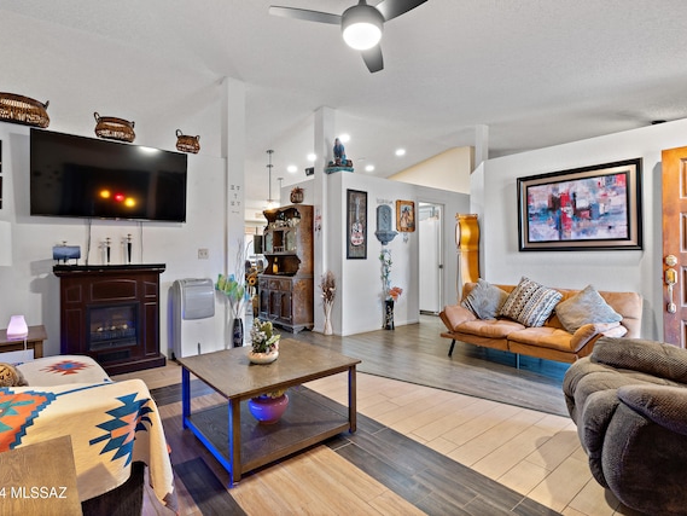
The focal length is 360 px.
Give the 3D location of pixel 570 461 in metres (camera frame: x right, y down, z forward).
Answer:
(1.31, 1.17, 2.04)

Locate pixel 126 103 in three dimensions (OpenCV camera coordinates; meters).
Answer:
(-2.77, -1.97, 4.62)

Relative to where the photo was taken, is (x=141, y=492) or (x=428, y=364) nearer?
(x=141, y=492)

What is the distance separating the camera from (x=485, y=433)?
2.38 metres

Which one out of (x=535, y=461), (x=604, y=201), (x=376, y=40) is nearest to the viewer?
(x=535, y=461)

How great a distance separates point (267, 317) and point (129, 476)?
5.04m

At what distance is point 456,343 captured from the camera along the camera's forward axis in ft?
15.4

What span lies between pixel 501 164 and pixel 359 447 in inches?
158

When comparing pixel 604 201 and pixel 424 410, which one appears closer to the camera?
pixel 424 410

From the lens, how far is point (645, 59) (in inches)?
140

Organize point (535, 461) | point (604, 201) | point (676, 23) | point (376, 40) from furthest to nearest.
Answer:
1. point (604, 201)
2. point (676, 23)
3. point (376, 40)
4. point (535, 461)

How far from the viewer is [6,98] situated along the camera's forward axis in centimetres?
317

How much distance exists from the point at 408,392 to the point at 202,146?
513cm

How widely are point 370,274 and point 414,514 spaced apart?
4.12 metres

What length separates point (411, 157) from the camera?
300 inches

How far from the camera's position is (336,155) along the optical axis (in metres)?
5.31

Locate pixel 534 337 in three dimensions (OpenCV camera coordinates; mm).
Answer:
(1804, 752, 3354)

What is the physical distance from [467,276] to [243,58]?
389 cm

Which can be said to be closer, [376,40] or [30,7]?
[376,40]

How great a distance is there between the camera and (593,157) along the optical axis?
3.91 meters

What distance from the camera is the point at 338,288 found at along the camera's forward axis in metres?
5.34

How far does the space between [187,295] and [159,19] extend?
8.73ft

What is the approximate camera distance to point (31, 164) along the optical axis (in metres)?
3.30
